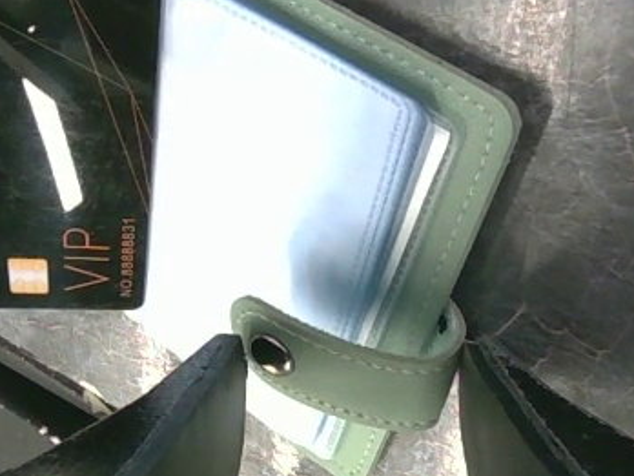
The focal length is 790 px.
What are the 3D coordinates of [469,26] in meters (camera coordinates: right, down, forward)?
(0.024, -0.034, 0.125)

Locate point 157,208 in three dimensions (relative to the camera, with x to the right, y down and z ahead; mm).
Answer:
(-35, -6, 176)

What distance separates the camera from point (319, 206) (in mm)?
150

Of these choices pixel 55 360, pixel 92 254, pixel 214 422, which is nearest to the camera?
pixel 214 422

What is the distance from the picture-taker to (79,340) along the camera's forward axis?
247 mm

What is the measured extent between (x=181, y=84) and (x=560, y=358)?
0.09 m

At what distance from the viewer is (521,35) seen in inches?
4.75

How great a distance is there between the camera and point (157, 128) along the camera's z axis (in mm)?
164

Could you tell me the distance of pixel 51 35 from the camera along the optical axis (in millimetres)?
151

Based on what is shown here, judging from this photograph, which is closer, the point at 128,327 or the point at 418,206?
the point at 418,206

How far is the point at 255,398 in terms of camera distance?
0.20 meters

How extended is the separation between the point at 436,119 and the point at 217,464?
64 mm

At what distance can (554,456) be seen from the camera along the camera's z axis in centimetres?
8.4

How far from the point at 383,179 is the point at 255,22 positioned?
0.119 ft

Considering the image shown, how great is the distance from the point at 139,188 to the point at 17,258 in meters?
0.03

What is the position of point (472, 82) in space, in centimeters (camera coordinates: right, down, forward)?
(2.5, -2.5, 12.5)

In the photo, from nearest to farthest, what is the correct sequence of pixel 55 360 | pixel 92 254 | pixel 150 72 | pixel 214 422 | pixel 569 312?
pixel 214 422 → pixel 569 312 → pixel 150 72 → pixel 92 254 → pixel 55 360

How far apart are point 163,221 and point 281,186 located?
0.04 m

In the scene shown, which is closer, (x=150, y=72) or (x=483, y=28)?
(x=483, y=28)

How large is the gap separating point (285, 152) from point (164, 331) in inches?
2.83

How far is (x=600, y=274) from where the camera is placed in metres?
0.13

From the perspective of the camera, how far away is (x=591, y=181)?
123 millimetres

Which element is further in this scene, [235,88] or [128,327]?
[128,327]
